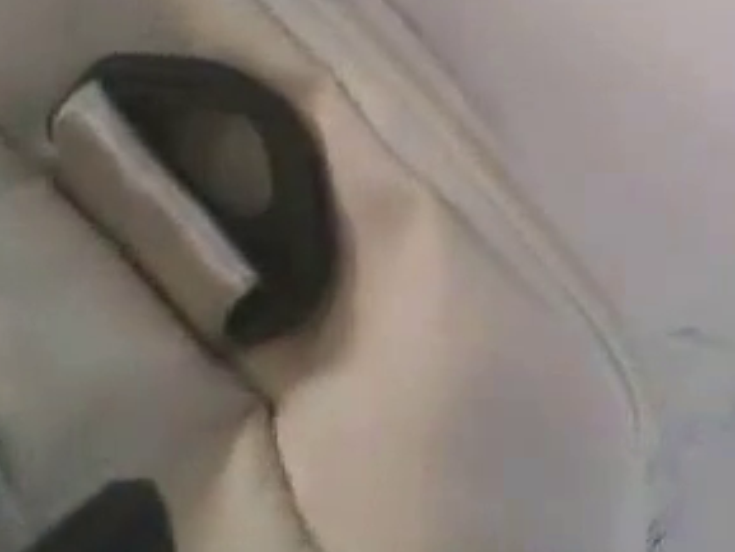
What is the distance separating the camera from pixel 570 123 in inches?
13.31

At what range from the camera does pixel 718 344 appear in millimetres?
311

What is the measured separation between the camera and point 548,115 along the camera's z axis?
1.116 feet

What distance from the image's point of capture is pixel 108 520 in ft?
0.373

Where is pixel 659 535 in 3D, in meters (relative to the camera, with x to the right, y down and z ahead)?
(0.070, 0.062, 0.298)

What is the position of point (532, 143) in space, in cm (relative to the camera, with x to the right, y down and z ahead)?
(4.5, -3.6, 33.8)

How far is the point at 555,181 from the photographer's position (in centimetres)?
33.4

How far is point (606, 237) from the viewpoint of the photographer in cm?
32.5

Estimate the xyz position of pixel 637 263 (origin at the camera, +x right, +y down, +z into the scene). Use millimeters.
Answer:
(70, -3, 322)

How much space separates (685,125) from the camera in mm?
332

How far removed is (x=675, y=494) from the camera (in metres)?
0.300

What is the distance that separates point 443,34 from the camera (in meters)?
0.354
